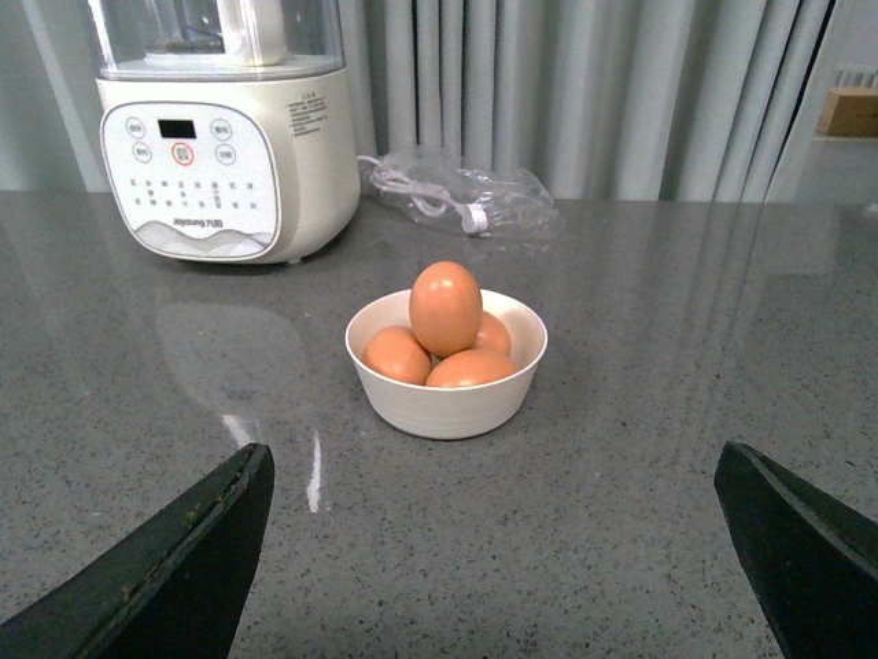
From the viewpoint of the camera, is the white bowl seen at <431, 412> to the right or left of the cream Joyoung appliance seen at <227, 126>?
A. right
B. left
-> A. right
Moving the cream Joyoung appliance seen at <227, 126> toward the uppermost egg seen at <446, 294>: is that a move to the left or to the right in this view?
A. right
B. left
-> A. right
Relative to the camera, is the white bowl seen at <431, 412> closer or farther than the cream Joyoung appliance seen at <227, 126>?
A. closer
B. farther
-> A. closer
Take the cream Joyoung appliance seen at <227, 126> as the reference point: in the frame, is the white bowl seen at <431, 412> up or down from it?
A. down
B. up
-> A. down
